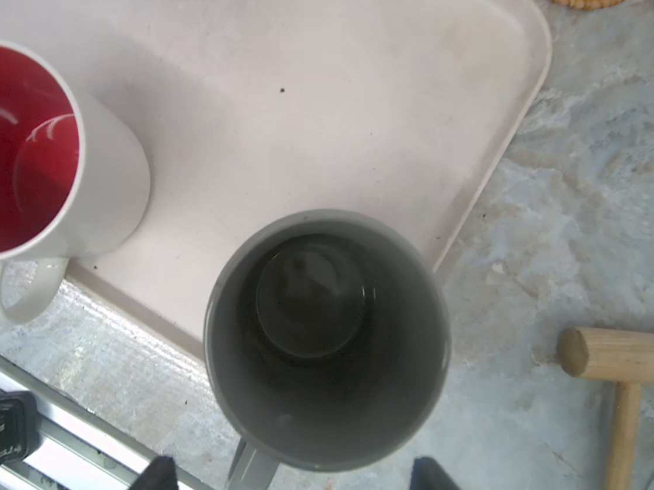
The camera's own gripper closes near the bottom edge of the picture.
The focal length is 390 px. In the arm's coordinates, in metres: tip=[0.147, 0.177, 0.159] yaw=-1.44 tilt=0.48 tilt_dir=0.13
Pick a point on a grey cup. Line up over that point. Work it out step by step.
Grey cup: pixel (326, 341)
Where the gripper would land: (288, 347)
Gap right in the picture ≈ 0.023 m
Gap up in the picture ≈ 0.003 m
Picture right, in the arm's axes = (cos(yaw), sin(yaw)) = (cos(-1.44), sin(-1.44)) = (0.130, -0.991)
Picture up, in the arm's axes = (-sin(yaw), cos(yaw)) = (0.991, 0.130)
Move = gap right × picture right + gap up × picture up = 0.023 × (0.130, -0.991) + 0.003 × (0.991, 0.130) = (0.006, -0.022) m
New position = tip + move = (0.147, 0.177) + (0.006, -0.022) = (0.153, 0.155) m
Length of the move = √(0.006² + (-0.022)²) = 0.023 m
Lined up to begin with (within 0.02 m)? 0.023 ≥ 0.02, so no
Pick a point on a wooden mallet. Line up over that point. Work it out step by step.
Wooden mallet: pixel (629, 366)
Where the gripper would land: (288, 347)
Gap right in the picture ≈ 0.190 m
Gap up in the picture ≈ -0.007 m
Picture right, in the arm's axes = (cos(yaw), sin(yaw)) = (cos(-1.44), sin(-1.44)) = (0.130, -0.991)
Picture up, in the arm's axes = (-sin(yaw), cos(yaw)) = (0.991, 0.130)
Move = gap right × picture right + gap up × picture up = 0.190 × (0.130, -0.991) + (-0.007) × (0.991, 0.130) = (0.018, -0.189) m
New position = tip + move = (0.147, 0.177) + (0.018, -0.189) = (0.165, -0.012) m
Length of the move = √(0.018² + (-0.189)²) = 0.190 m
Lined up to begin with (within 0.02 m)? 0.190 ≥ 0.02, so no
